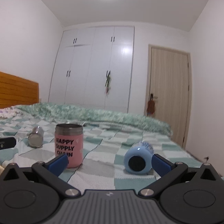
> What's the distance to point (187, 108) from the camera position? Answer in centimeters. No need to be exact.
I'd estimate 216cm.
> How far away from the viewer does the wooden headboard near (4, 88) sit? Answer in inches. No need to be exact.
Maybe 52in.
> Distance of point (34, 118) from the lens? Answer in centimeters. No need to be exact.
Somewhere near 104cm.
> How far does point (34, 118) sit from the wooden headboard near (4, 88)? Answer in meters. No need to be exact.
They're about 0.93m apart.
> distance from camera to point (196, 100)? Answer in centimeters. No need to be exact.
About 196cm.
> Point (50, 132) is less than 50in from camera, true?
yes
